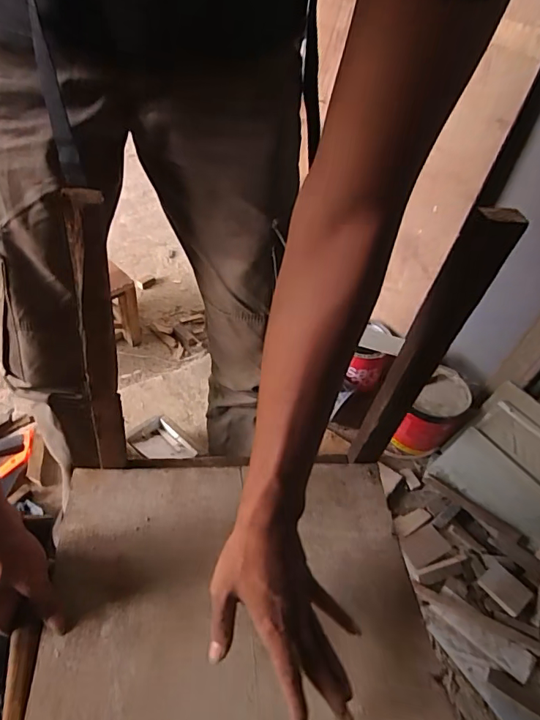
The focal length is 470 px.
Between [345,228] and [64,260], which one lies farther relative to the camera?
[64,260]

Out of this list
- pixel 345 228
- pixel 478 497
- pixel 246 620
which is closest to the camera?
pixel 345 228

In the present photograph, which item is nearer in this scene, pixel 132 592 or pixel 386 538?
pixel 132 592

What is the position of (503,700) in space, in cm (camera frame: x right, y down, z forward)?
(38.7, 57.4, 77.8)

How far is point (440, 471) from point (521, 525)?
0.18 meters

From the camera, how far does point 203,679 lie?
1.314 ft

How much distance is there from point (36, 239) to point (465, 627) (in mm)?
940

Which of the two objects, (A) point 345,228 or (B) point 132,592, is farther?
(B) point 132,592

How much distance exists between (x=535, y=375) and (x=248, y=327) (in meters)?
0.72

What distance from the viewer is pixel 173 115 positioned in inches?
18.27

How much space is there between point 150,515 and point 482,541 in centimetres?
76.5

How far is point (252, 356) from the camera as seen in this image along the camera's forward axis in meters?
0.63

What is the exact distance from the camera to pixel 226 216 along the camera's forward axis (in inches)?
20.48

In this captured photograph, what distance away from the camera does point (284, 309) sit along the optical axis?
13.61 inches

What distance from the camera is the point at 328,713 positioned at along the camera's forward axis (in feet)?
1.31

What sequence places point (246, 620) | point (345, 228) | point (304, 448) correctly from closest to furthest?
point (345, 228) → point (304, 448) → point (246, 620)

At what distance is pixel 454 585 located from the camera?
906 mm

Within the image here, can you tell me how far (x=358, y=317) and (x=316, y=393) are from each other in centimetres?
6.4

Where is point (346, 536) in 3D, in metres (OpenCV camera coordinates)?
(0.084, 0.202, 0.524)

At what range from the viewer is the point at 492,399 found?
1043mm

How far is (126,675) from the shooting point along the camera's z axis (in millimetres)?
392

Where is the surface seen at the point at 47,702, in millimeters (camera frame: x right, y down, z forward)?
(-193, 296, 368)

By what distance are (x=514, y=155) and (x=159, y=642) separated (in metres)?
1.00
